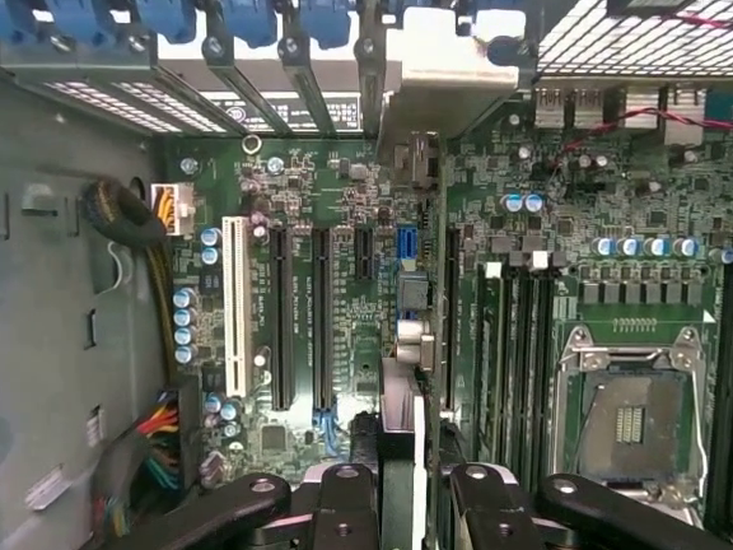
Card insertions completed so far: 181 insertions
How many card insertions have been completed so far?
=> 181 insertions
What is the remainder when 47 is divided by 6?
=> Five
How far are the spot at (404, 438) and the spot at (657, 456) from each other, in millimetres? Digits only.
=> 196
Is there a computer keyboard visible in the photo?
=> No, there is no keyboard visible in the photo.
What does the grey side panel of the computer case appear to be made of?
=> It appears to be made of metal.
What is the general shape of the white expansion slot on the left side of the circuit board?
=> A long, narrow rectangle
From the camera, how far is the spot at (404, 438), in millimetres? Digits only.
=> 126
I want to know how far the motherboard at (339, 208) is from the camera. [millimetres] Digits only.
=> 244
